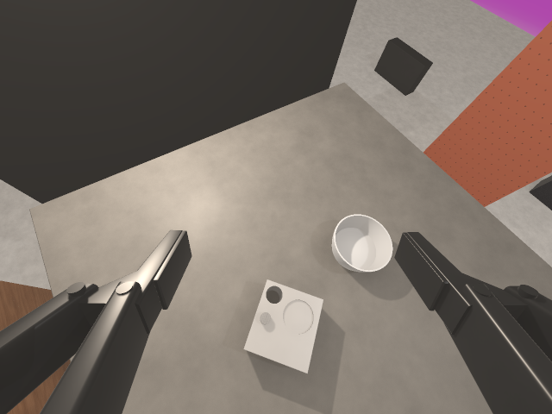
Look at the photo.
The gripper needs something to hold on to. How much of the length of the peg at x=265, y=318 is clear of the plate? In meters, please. 0.010
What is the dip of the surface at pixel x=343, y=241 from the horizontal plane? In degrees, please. 0
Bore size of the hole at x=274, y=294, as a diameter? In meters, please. 0.028
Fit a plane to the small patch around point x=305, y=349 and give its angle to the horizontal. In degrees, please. 0
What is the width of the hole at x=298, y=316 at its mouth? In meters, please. 0.049
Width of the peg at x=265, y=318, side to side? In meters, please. 0.017
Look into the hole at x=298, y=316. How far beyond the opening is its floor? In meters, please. 0.003
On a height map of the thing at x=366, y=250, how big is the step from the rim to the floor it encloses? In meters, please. 0.042
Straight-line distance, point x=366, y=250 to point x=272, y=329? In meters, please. 0.243
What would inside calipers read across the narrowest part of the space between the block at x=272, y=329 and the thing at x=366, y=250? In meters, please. 0.078
